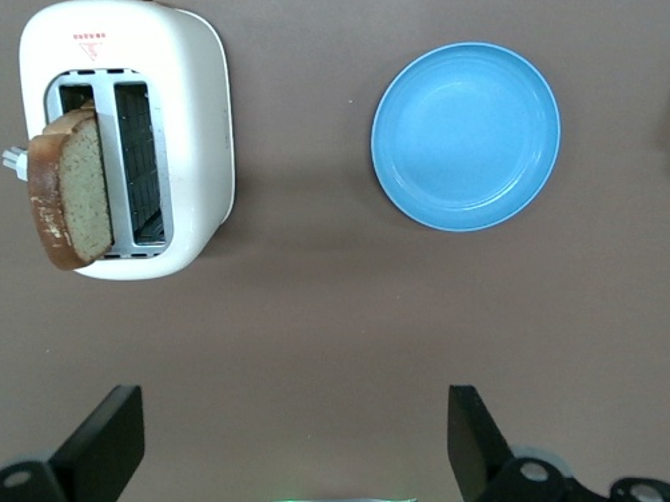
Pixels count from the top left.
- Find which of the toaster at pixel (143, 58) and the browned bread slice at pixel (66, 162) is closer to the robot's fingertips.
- the browned bread slice
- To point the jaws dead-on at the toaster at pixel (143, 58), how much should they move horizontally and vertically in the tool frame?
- 12.8 centimetres to the left, 14.8 centimetres up
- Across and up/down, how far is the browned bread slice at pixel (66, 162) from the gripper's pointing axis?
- 16.7 centimetres to the left, 7.2 centimetres up
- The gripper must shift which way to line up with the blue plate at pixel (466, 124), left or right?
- right
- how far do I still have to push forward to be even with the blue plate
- 40.1 centimetres
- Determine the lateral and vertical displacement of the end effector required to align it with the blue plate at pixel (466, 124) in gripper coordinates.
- 15.6 centimetres to the right, 10.9 centimetres up
